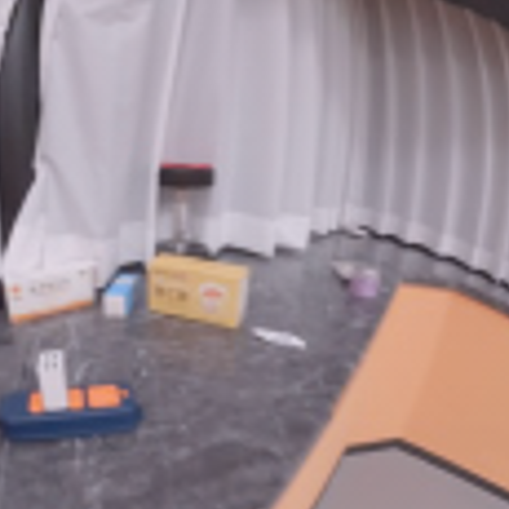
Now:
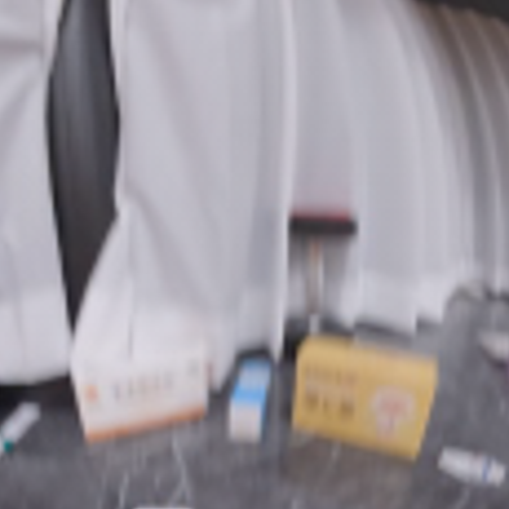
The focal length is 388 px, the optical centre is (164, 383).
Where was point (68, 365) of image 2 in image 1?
[0, 274]
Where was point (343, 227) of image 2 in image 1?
[202, 178]
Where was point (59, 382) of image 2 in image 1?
out of view
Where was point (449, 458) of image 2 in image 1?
[260, 330]
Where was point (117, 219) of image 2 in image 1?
[35, 176]
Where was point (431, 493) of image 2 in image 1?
[240, 347]
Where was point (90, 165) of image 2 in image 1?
[19, 141]
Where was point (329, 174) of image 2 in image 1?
[200, 137]
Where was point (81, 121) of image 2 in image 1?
[15, 111]
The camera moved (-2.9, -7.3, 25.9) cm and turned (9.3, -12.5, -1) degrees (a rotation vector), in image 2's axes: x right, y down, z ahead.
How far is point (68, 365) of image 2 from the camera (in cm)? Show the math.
In image 1: (0, 274)
Lens distortion: too large to triangulate
Estimated depth ≈ 52.1 cm
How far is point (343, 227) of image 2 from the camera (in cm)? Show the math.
In image 1: (202, 178)
Lens distortion: too large to triangulate
Estimated depth ≈ 55.6 cm
